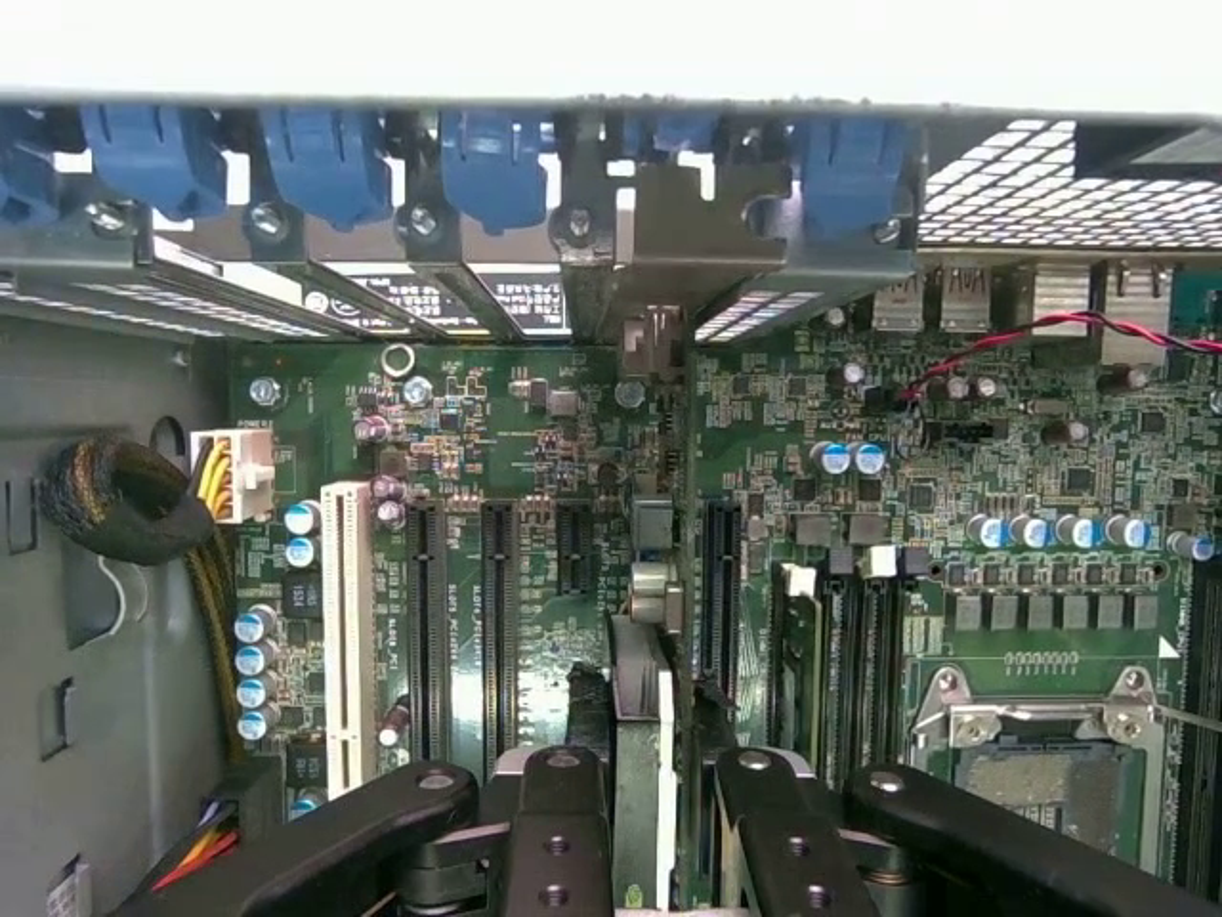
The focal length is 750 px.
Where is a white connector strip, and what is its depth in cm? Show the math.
Position in the image: (346, 501)
Opposite edges: (325, 641), (373, 640)
Size in pixels = sqrt((373 - 325)^2 + (641 - 640)^2) = 48 px
Actual size: about 1.2 cm
Depth = focal length * actual size / size in pixels = 750 * 1.2 / 48 = 18.8 cm
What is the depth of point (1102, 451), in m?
0.21
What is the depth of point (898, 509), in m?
0.21
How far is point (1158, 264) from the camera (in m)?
0.18
